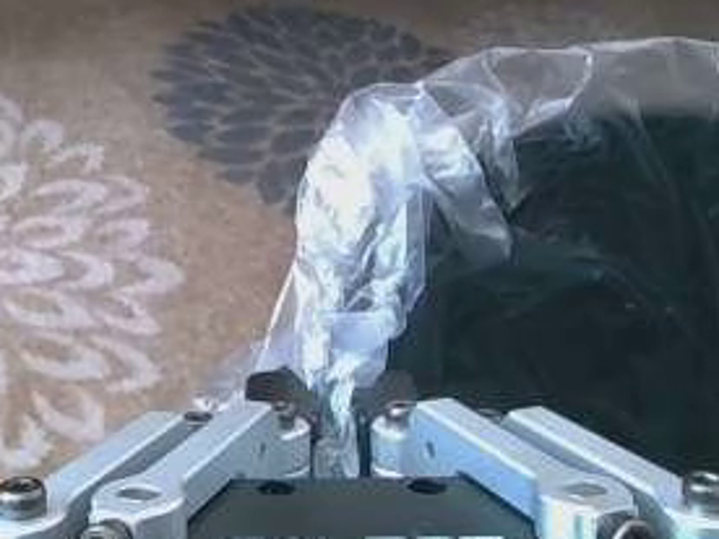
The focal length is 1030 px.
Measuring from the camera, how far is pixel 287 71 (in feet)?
3.32

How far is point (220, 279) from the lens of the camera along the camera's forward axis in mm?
779

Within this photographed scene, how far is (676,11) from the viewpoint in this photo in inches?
53.33

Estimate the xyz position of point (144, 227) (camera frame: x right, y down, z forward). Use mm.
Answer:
(-169, -33, 795)

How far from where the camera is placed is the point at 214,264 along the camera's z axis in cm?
79.0

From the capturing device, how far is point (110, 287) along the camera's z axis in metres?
0.74

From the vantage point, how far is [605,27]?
1267 mm

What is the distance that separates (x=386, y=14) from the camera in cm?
115.3

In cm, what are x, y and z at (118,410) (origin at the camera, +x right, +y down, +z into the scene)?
(-15.6, 9.0, 66.3)

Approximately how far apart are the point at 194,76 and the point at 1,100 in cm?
18.8

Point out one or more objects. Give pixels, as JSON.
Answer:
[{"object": "crinkly clear plastic bag", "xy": [407, 196]}]

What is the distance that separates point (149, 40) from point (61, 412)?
46.0 cm

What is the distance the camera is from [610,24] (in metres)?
1.27

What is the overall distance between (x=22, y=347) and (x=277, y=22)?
525 millimetres
